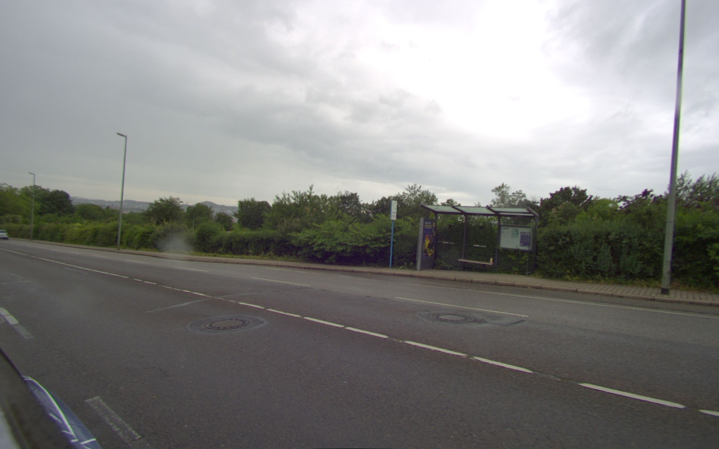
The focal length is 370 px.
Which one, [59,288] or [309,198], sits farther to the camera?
[309,198]

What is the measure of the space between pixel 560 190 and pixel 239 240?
219 ft

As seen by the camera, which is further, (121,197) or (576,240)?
(121,197)

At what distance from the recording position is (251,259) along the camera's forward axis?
68.3ft

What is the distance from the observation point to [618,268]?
13588 millimetres

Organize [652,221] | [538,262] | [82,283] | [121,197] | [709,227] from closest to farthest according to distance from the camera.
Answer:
[82,283]
[709,227]
[652,221]
[538,262]
[121,197]

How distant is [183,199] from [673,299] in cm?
4248

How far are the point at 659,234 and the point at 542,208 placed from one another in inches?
2487

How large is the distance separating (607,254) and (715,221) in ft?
10.2

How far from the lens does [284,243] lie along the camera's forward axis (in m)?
23.0

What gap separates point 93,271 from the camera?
11.5 meters

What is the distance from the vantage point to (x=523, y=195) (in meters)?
73.1

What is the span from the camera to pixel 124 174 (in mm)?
33568

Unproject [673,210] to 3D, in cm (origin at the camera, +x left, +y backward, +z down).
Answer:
(-1109, -1298, -43)

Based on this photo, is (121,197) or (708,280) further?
(121,197)

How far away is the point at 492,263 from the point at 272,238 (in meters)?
13.4

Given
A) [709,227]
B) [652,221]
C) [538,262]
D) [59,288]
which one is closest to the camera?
[59,288]

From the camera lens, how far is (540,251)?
612 inches

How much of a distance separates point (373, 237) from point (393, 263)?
161 centimetres

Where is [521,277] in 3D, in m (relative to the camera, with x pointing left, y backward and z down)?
(-6.06, -13.55, 1.93)

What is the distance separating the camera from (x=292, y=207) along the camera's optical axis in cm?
2719

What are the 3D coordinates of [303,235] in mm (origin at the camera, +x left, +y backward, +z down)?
(2826, -20811, 689)

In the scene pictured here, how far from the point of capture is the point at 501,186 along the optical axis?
74010mm
